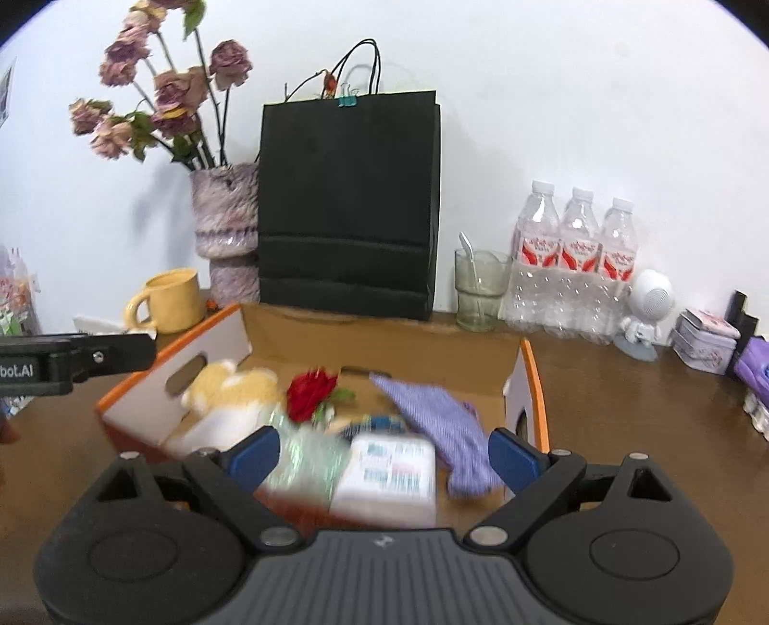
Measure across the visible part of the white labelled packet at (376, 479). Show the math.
Real size: about 6.2 cm
Edge pixels: (339, 478), (436, 481)
Size in pixels = sqrt((436 - 339)^2 + (481 - 478)^2) = 97 px
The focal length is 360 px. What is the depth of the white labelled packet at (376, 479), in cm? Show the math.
Distance = focal length * real size / size in pixels = 360 * 6.2 / 97 = 23.0 cm
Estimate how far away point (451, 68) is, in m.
0.41
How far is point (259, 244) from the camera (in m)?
0.49
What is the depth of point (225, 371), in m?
0.30
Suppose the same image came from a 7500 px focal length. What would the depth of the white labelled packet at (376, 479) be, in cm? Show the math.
Distance = focal length * real size / size in pixels = 7500 * 6.2 / 97 = 479.4 cm
